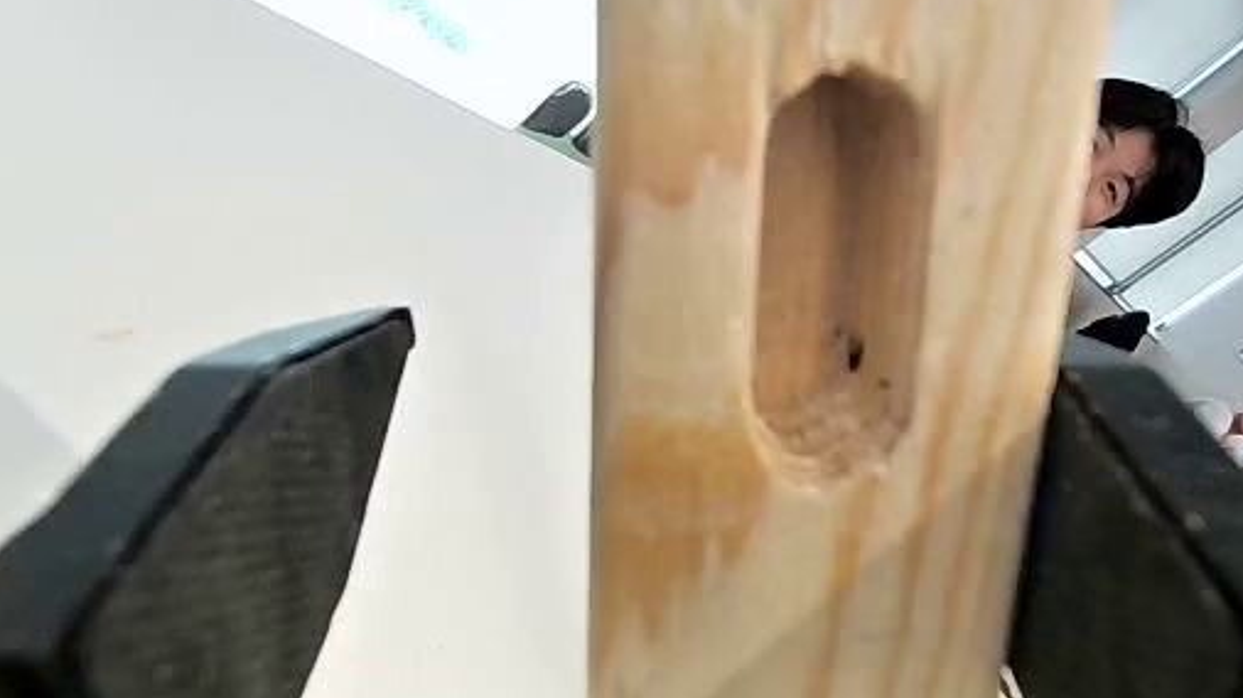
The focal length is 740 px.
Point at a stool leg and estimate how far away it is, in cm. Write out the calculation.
Position in the image: (861, 261)
Edges: (597, 233), (1072, 237)
Apparent span = √((1072 - 597)² + (237 - 233)²) = 475 px
Actual span ≈ 4.2 cm
Distance from the camera = focal length · actual span / apparent span = 740 · 4.2 / 475 = 6.5 cm
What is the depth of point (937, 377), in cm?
6.7
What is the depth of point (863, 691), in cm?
7.4
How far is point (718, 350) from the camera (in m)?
0.07
